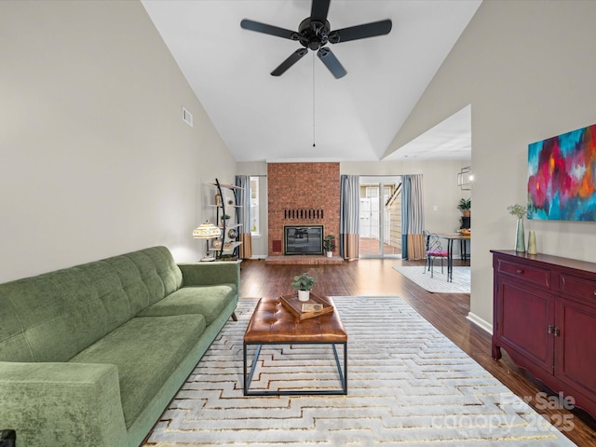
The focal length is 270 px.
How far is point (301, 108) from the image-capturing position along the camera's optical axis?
16.4 ft

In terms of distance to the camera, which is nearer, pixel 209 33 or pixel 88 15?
pixel 88 15

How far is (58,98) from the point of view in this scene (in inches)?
75.6

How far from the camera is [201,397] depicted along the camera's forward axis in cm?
186

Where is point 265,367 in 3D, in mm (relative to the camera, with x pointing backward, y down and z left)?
(-2205, 1176, 263)

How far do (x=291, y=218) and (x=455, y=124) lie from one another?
417 cm

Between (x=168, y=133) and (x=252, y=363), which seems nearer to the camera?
(x=252, y=363)

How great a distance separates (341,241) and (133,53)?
221 inches

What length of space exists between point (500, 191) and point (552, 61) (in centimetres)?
112

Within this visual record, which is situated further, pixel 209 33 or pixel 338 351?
pixel 209 33

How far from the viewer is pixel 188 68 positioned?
395cm

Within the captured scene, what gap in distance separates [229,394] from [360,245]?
22.4 feet

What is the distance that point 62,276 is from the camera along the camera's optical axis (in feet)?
5.80

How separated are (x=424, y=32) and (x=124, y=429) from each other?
15.0ft

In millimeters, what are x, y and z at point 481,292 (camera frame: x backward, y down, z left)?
(-2998, 771, -2043)

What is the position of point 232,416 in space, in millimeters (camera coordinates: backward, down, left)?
(-1686, 1207, 410)

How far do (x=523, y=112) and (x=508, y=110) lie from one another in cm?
18

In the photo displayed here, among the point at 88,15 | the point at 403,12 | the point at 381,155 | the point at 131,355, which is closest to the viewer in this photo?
the point at 131,355

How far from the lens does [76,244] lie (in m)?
2.07

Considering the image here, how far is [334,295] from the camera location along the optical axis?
4.07 meters

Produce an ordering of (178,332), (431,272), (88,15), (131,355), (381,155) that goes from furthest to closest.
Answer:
(381,155)
(431,272)
(88,15)
(178,332)
(131,355)

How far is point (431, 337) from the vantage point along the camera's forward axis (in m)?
2.70

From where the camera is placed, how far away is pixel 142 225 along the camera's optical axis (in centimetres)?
292
